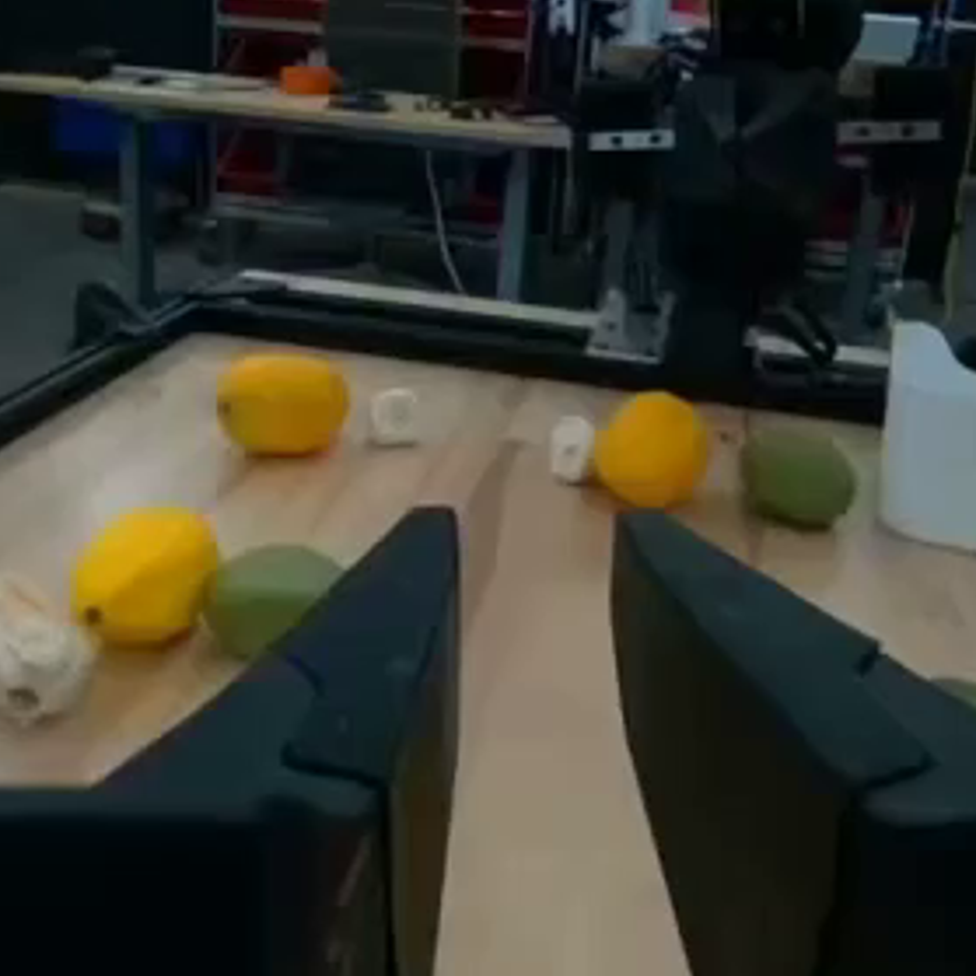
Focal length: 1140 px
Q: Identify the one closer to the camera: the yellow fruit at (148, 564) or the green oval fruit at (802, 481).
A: The yellow fruit.
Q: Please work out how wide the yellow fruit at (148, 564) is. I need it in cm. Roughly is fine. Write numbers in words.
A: Five centimetres.
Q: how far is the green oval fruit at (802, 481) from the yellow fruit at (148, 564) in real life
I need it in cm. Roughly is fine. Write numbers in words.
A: Thirty-two centimetres.
